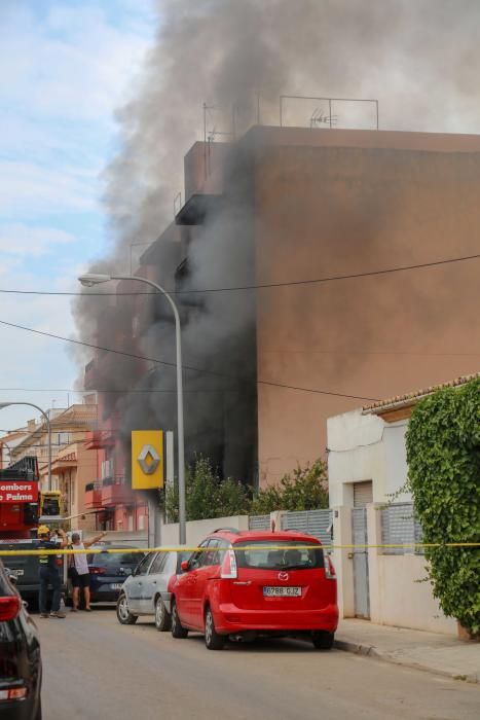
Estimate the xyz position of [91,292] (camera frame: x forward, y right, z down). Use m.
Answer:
(45.91, -5.89, -2.68)

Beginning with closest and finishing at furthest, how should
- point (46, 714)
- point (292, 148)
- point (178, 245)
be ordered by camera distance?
point (46, 714)
point (292, 148)
point (178, 245)

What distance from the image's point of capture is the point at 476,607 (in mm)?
13547

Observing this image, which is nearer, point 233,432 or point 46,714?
point 46,714

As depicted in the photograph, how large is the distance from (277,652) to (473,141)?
2702 centimetres

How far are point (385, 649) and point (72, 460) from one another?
6239 cm

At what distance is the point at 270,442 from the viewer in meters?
35.1

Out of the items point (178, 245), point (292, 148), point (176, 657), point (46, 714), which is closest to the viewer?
point (46, 714)

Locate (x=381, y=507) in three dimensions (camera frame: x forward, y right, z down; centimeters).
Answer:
(1780, 219, 227)

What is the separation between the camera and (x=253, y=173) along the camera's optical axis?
36188 millimetres

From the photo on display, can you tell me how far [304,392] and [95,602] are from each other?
1314cm

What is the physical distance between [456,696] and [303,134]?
93.4 ft

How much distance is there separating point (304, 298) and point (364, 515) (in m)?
17.9

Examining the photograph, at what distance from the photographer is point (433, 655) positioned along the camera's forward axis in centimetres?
1284

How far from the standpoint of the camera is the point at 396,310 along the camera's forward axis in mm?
36500

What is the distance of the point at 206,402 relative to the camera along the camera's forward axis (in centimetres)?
3938

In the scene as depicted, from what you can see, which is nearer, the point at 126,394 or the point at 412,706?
the point at 412,706

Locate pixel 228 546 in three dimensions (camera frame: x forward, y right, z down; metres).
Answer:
(14.21, -0.14, 2.30)

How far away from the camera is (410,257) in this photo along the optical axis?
3634cm

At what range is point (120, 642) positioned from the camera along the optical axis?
1541cm

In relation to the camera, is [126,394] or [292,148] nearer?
[292,148]

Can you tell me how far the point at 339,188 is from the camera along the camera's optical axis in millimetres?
35906

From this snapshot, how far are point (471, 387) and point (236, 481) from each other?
24498mm
